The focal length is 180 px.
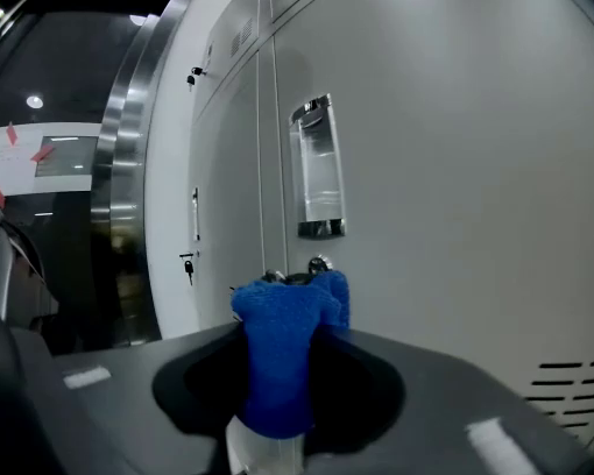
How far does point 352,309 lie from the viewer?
0.353ft

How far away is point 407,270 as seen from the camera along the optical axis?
8.6 cm

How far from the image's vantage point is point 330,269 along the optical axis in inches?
4.68

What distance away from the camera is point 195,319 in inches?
13.95

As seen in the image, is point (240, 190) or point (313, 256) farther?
point (240, 190)

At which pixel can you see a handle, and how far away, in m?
[315,164], 0.123 m

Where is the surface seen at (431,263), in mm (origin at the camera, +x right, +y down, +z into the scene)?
(67, 13, 77)

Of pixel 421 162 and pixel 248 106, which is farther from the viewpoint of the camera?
pixel 248 106

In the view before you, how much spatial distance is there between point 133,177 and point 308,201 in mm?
391

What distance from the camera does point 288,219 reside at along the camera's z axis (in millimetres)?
145

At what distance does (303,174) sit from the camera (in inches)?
5.15

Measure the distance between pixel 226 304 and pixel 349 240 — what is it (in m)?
0.210

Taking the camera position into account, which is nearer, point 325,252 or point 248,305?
point 248,305

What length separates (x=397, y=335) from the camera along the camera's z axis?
88 millimetres

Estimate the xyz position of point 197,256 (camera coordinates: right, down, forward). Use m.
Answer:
(-0.196, 0.038, 0.313)

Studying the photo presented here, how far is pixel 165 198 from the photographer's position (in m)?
0.325

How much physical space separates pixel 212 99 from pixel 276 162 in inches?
10.33

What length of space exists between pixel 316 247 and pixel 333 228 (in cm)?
2.0

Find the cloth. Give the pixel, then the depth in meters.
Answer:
(280, 344), 0.085 meters
